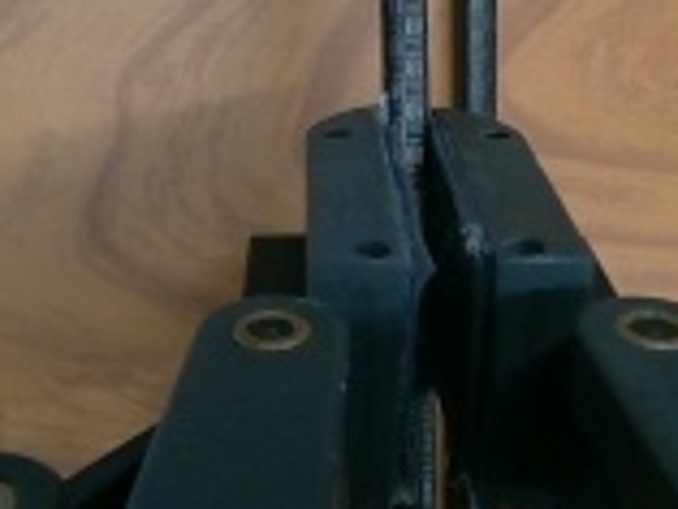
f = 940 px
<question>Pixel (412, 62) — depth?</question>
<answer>10.1 cm, roughly.</answer>
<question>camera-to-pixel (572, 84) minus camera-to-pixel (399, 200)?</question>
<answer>5.2 cm more distance.</answer>
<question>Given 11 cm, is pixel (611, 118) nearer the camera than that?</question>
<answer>no</answer>
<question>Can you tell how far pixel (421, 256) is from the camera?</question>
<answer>The camera is 8.4 cm from pixel (421, 256).</answer>
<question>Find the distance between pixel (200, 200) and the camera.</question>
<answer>About 11.9 cm from the camera.</answer>
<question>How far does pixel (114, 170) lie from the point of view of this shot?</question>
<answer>I'd say 11.5 cm.</answer>
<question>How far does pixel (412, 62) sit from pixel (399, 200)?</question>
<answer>roughly 1.9 cm</answer>
